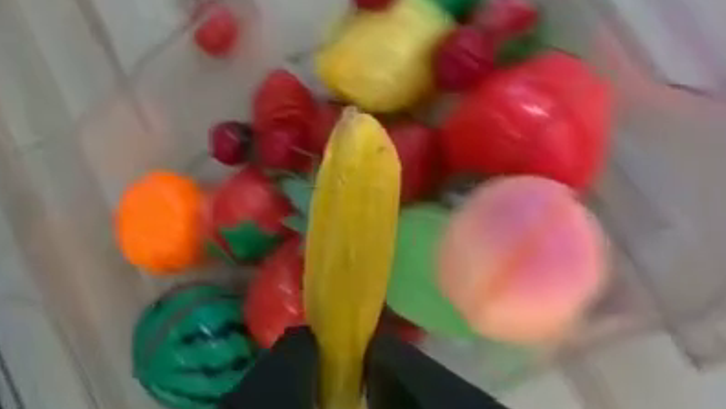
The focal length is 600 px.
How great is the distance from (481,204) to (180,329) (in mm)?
137

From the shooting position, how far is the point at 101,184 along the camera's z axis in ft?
1.095

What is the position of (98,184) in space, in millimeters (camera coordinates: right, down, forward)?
(-154, -12, 335)

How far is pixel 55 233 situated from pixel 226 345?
163mm

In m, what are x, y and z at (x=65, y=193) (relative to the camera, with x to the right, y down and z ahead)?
(-0.178, -0.007, 0.342)

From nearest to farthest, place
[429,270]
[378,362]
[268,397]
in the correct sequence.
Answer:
[268,397], [378,362], [429,270]

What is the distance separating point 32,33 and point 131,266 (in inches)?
6.33

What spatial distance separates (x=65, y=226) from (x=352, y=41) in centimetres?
21.3

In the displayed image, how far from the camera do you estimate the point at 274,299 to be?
0.803 feet

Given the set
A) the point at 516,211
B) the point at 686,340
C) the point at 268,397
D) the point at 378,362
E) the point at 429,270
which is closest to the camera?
the point at 268,397

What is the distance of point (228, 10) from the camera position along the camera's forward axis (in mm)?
311

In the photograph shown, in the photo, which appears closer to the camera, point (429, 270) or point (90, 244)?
point (429, 270)

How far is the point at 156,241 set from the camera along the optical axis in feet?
0.912

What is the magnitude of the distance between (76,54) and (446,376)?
1.104 feet

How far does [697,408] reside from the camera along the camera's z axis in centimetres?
24.5

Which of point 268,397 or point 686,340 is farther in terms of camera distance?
point 686,340

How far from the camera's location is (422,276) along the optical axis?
22.7 centimetres

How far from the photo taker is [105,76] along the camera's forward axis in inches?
13.26

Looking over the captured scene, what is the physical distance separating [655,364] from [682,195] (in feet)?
0.223

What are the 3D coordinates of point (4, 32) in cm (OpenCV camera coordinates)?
(-22.6, -10.9, 36.3)

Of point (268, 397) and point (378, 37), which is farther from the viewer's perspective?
point (378, 37)

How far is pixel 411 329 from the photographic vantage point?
257 mm

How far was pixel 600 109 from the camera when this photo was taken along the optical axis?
0.224 metres
